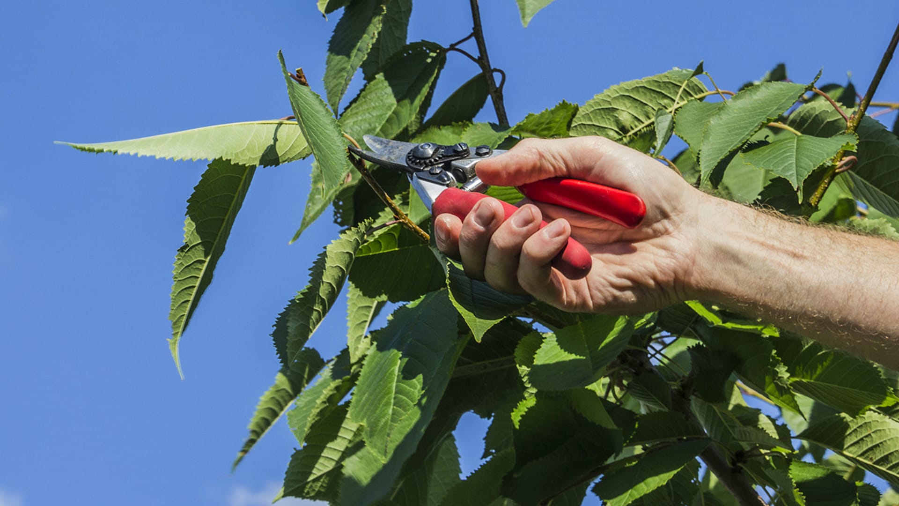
The pruning shears @ (460, 200) lie at roughly 79.9 centimetres from the camera.
The range from the camera to the red plastic grip @ (562, 262) is 75.5 centimetres.
The image puts the pale green leaf @ (217, 143) at a depth of 85.7 centimetres.
